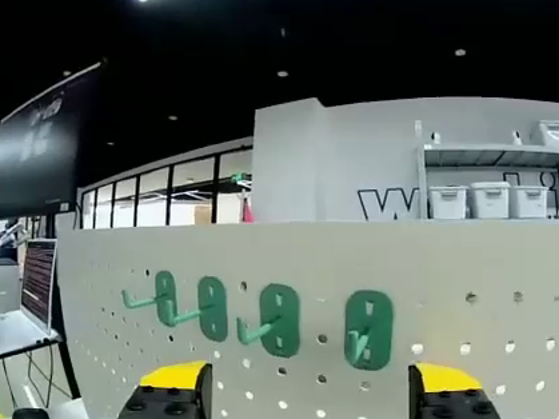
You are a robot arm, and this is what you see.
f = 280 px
In camera coordinates, the surface at (x=243, y=298) has a depth of 6.6 inches.
The camera sees the plate at pixel (x=530, y=307) at a depth of 3.6 inches.
Relative to the camera, the surface at (x=160, y=299) sits at a depth of 8.1 inches.
In camera coordinates, the surface at (x=230, y=148) has a depth of 153.7 inches.
The scene depth at the surface at (x=306, y=130) is 109.8 inches.
The Euclidean distance from the plate at pixel (x=530, y=307) to the surface at (x=230, y=148) measures 157.7 inches.
Of the surface at (x=487, y=406) and the surface at (x=370, y=127), the camera is farther from the surface at (x=370, y=127).
The vector from the surface at (x=370, y=127) to the surface at (x=478, y=306) has a length of 109.4 inches.
